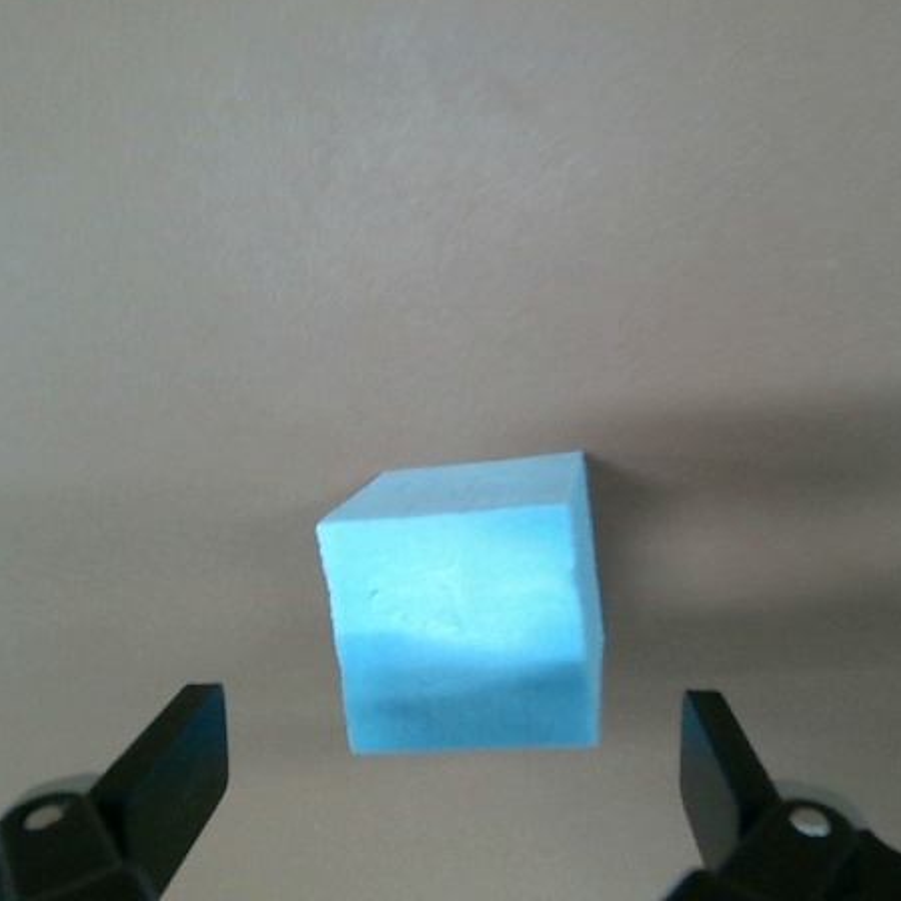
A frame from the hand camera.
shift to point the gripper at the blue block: left: 0 centimetres; up: 3 centimetres
